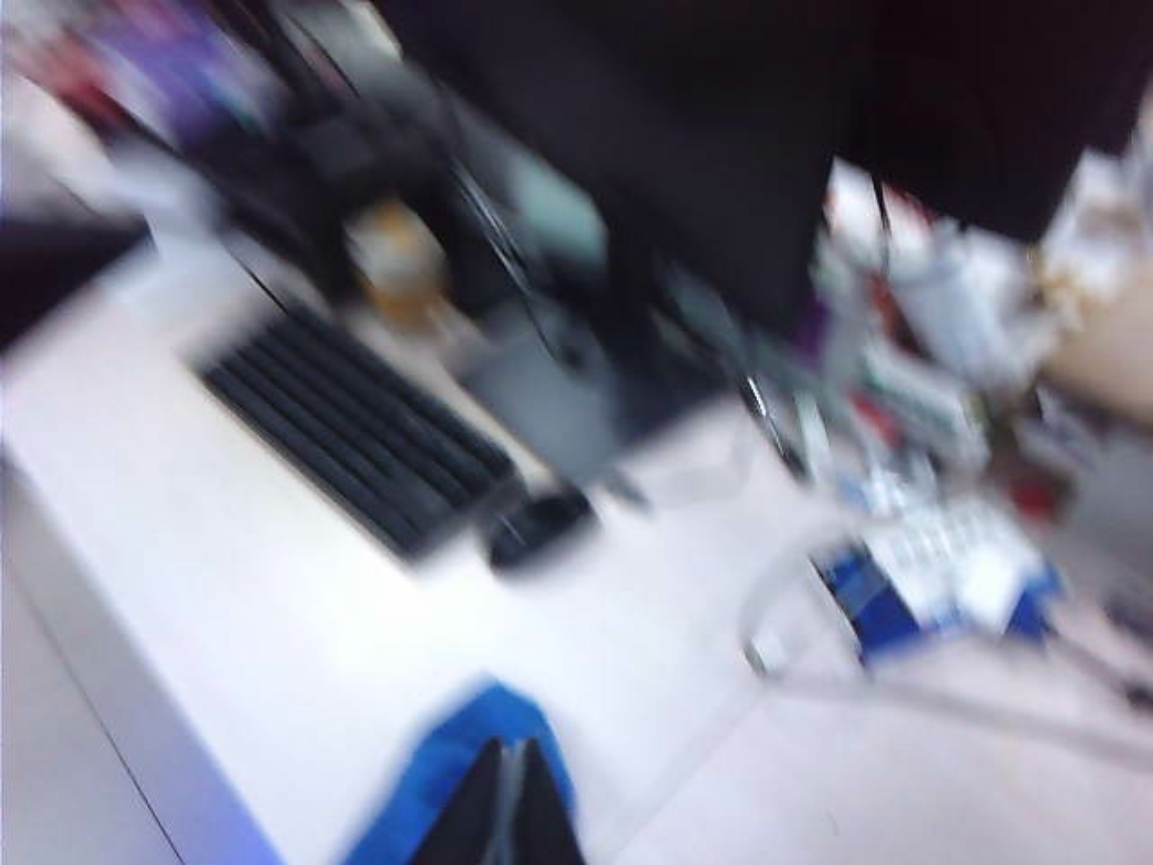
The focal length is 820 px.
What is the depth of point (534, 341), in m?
0.908
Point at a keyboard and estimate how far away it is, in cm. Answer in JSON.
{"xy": [352, 440], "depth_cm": 77.9}
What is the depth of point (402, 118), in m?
1.004
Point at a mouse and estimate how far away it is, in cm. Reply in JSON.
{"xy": [537, 523], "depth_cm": 71.7}
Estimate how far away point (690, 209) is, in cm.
55.3
